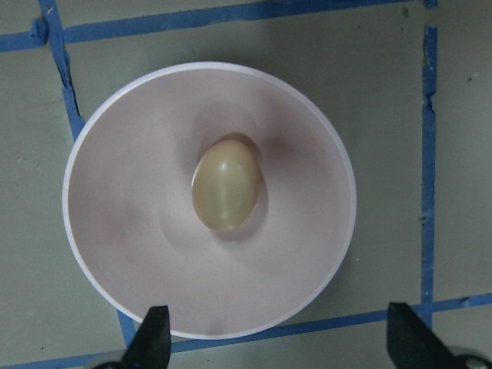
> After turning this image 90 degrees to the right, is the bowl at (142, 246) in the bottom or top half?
top
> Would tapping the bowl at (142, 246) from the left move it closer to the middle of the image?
yes
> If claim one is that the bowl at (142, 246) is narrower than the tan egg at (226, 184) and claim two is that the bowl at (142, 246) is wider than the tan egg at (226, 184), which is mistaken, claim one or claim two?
claim one
